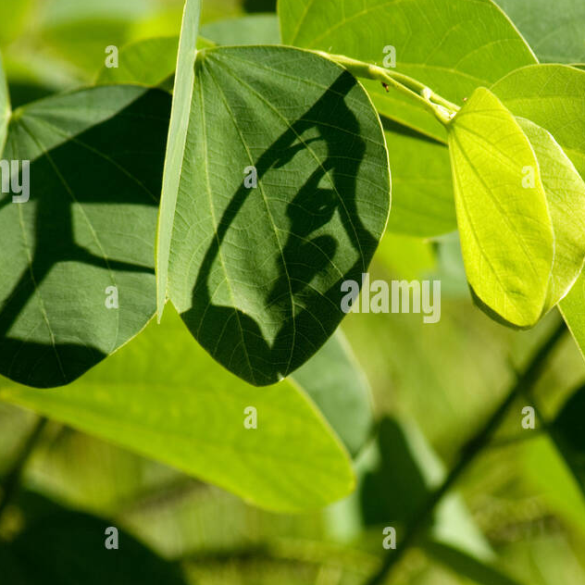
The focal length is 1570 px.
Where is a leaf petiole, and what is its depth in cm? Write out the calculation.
Position in the image: (398, 84)
Edges: (316, 51), (455, 111)
Size in pixels = sqrt((455 - 316)^2 + (111 - 51)^2) = 151 px
Real size: about 2.4 cm
Depth = focal length * real size / size in pixels = 1570 * 2.4 / 151 = 25.0 cm
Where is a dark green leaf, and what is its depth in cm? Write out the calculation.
Position in the image: (274, 206)
Edges: (256, 384), (290, 50)
Size in pixels = sqrt((290 - 256)^2 + (384 - 50)^2) = 336 px
Real size: about 5.2 cm
Depth = focal length * real size / size in pixels = 1570 * 5.2 / 336 = 24.3 cm
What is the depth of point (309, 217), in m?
0.243
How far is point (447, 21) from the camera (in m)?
0.253
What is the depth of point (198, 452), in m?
0.339
